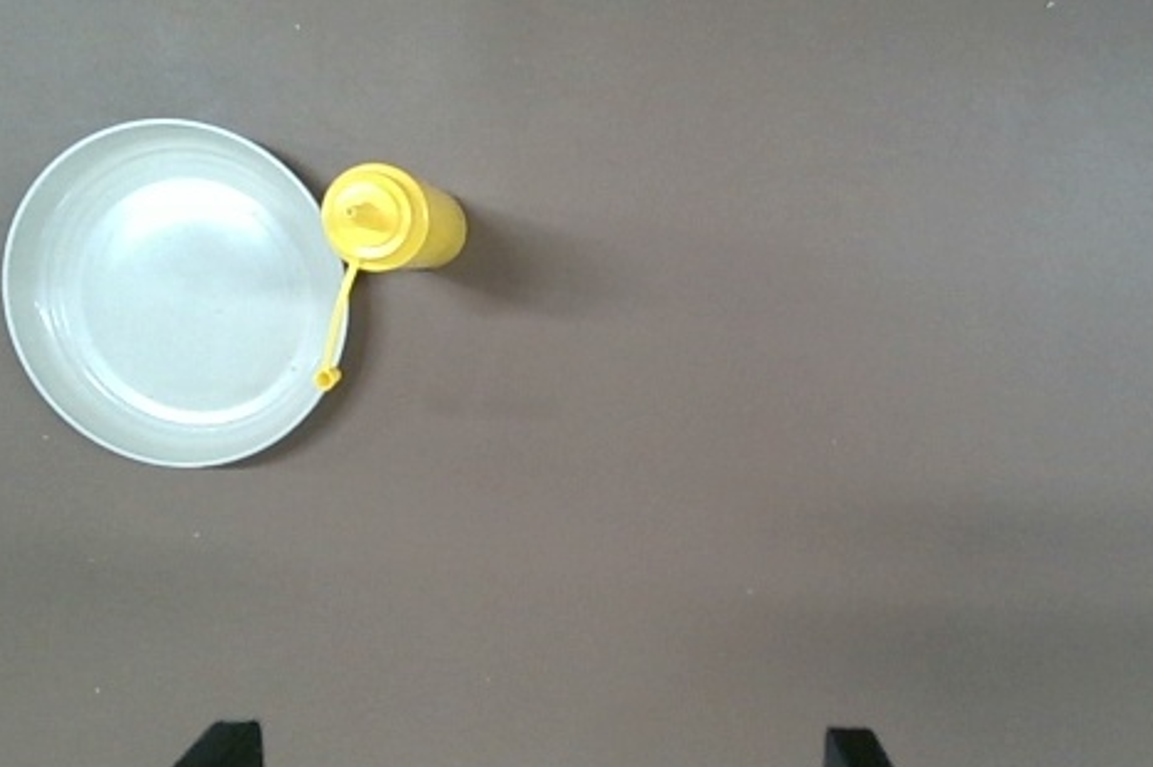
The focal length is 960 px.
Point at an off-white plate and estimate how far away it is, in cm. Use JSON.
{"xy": [171, 270], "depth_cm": 55.9}
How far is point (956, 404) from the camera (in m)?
0.570
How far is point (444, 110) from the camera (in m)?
0.549
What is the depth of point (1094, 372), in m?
0.568
